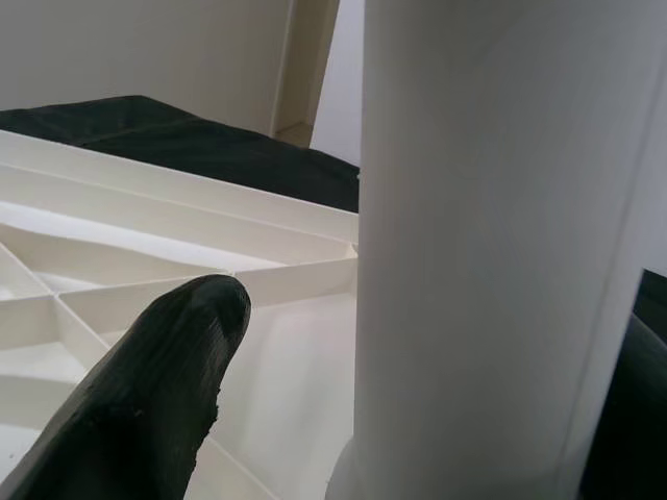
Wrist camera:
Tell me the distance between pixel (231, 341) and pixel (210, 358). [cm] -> 1.0 centimeters
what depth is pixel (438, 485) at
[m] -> 0.062 meters
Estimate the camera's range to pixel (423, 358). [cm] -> 6.0 centimeters
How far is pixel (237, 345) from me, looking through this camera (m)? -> 0.089 meters
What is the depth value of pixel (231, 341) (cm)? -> 8.4 centimeters
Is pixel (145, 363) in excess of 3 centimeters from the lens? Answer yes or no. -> yes
